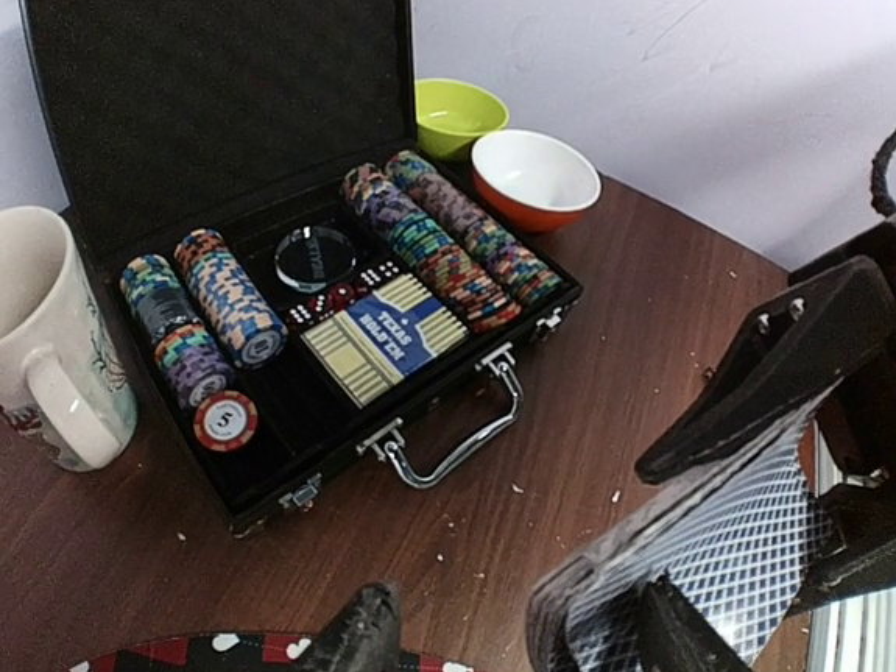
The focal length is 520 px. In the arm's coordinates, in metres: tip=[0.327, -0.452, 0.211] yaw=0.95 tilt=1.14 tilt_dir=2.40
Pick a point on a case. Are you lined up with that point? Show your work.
Case: pixel (215, 83)
Going straight down, the gripper lands at: (519, 607)
Error right in the picture ≈ -0.204 m
Error up in the picture ≈ 0.304 m
Picture right, in the arm's axes = (cos(yaw), sin(yaw)) = (cos(0.95), sin(0.95)) = (0.582, 0.813)
Picture up, in the arm's axes = (-sin(yaw), cos(yaw)) = (-0.813, 0.582)
Move = error right × picture right + error up × picture up = -0.204 × (0.582, 0.813) + 0.304 × (-0.813, 0.582) = (-0.366, 0.011) m
New position = tip + move = (0.327, -0.452) + (-0.366, 0.011) = (-0.039, -0.441) m
Length of the move = √((-0.366)² + 0.011²) = 0.366 m
Lined up (within 0.02 m)? 0.366 ≥ 0.02, so no
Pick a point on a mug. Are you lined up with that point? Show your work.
Mug: pixel (67, 398)
Going straight down, the gripper lands at: (519, 607)
Error right in the picture ≈ -0.167 m
Error up in the picture ≈ 0.060 m
Picture right, in the arm's axes = (cos(yaw), sin(yaw)) = (cos(0.95), sin(0.95)) = (0.582, 0.813)
Picture up, in the arm's axes = (-sin(yaw), cos(yaw)) = (-0.813, 0.582)
Move = error right × picture right + error up × picture up = -0.167 × (0.582, 0.813) + 0.060 × (-0.813, 0.582) = (-0.146, -0.101) m
New position = tip + move = (0.327, -0.452) + (-0.146, -0.101) = (0.181, -0.553) m
Length of the move = √((-0.146)² + (-0.101)²) = 0.178 m
Lined up (within 0.02 m)? 0.178 ≥ 0.02, so no
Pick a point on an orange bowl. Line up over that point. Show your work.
Orange bowl: pixel (532, 176)
Going straight down, the gripper lands at: (519, 607)
Error right in the picture ≈ 0.051 m
Error up in the picture ≈ 0.404 m
Picture right, in the arm's axes = (cos(yaw), sin(yaw)) = (cos(0.95), sin(0.95)) = (0.582, 0.813)
Picture up, in the arm's axes = (-sin(yaw), cos(yaw)) = (-0.813, 0.582)
Move = error right × picture right + error up × picture up = 0.051 × (0.582, 0.813) + 0.404 × (-0.813, 0.582) = (-0.299, 0.277) m
New position = tip + move = (0.327, -0.452) + (-0.299, 0.277) = (0.028, -0.175) m
Length of the move = √((-0.299)² + 0.277²) = 0.408 m
Lined up already (within 0.02 m)? 0.408 ≥ 0.02, so no
